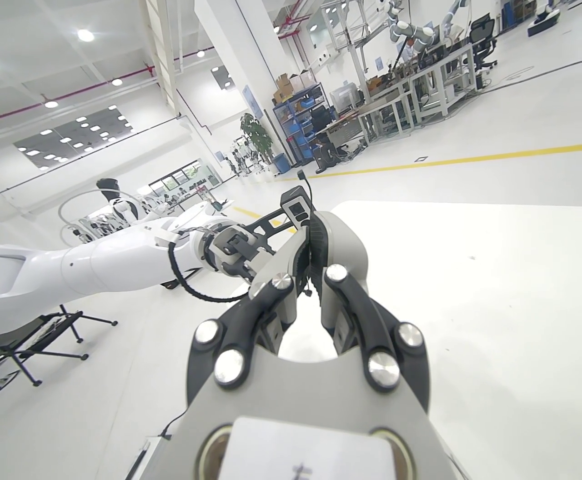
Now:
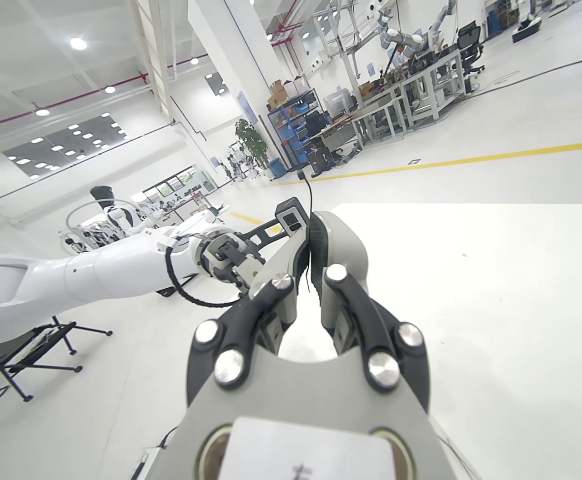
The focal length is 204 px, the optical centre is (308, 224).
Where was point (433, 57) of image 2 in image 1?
[444, 51]
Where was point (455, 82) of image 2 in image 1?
[466, 77]
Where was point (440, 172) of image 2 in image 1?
[447, 170]
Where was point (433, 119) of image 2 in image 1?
[441, 116]
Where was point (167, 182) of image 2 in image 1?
[173, 175]
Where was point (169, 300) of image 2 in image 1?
[173, 292]
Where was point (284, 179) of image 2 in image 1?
[288, 175]
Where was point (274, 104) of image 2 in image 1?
[280, 99]
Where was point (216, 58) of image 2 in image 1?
[222, 51]
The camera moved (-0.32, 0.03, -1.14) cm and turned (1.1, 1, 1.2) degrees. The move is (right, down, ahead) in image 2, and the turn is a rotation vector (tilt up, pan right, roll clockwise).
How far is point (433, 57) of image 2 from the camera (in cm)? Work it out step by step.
In image 1: (444, 51)
Lens distortion: small
Without the rotation = (444, 51) rotated by (-1.1, -1, -1.2) degrees = (433, 57)
Disparity in x = 433 − 433 = 0 px, too small to triangulate
Estimated depth ≈ 317.5 cm
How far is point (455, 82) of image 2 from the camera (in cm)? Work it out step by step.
In image 1: (466, 77)
Lens distortion: small
Without the rotation = (466, 77) rotated by (-1.1, -1, -1.2) degrees = (455, 82)
Disparity in x = 455 − 455 = 0 px, too small to triangulate
Estimated depth ≈ 354.8 cm
